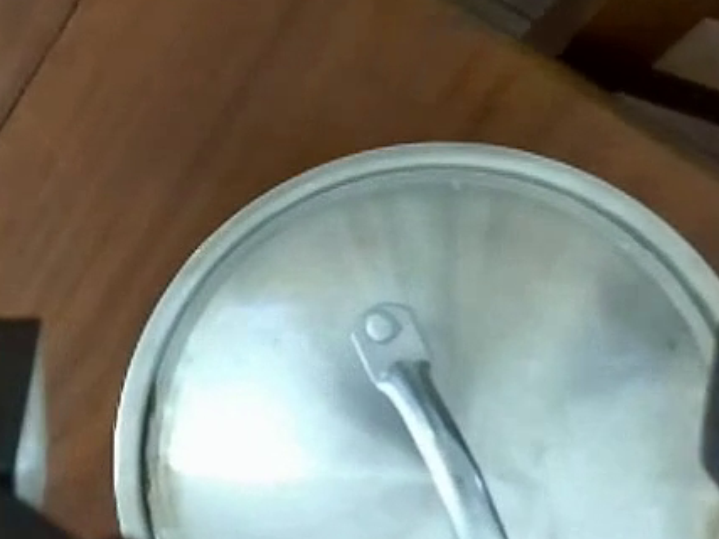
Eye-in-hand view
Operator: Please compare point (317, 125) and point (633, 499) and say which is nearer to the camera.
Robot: Point (633, 499).
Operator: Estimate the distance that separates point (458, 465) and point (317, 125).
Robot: About 0.168 metres.
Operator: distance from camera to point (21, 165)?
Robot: About 0.451 metres.
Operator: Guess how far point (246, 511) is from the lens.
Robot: About 0.380 metres.
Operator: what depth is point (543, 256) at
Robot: About 0.373 metres.
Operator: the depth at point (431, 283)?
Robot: About 0.370 metres.
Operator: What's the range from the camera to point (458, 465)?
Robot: About 0.329 metres.
